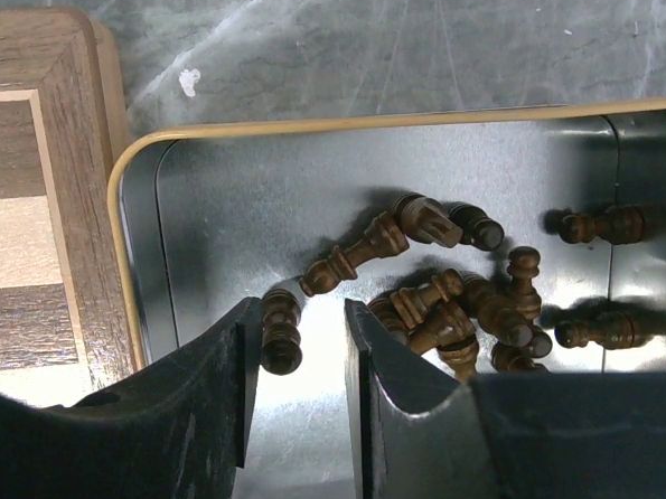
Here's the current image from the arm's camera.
**How far is the surface at column 156, row 471 from where the picture was taken? Say it as you would aloud.**
six centimetres

**Which is at less depth: the surface at column 536, row 115 or the surface at column 158, row 39?**
the surface at column 536, row 115

**How far apart are the surface at column 171, row 304 and the surface at column 536, row 115 in real space, point to point? Say it as you would aloud.**
fifteen centimetres

**camera to the surface at column 171, row 304 distance pls
Say it as you would aloud.**
nineteen centimetres

